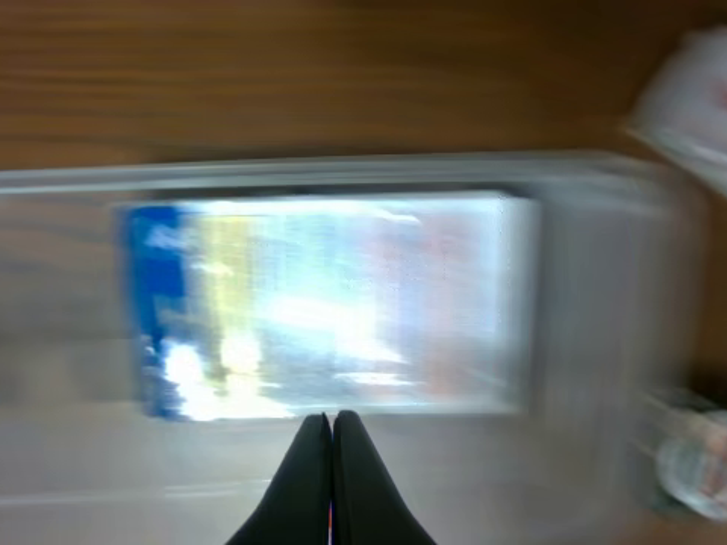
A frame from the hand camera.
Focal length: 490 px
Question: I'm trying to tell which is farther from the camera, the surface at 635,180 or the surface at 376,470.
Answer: The surface at 635,180

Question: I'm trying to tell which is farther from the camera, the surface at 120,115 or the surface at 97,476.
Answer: The surface at 97,476

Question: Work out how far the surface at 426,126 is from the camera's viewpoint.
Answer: About 23.6 cm

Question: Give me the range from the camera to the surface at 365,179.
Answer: About 23.9 cm

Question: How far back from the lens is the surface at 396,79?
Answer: About 23.0 cm

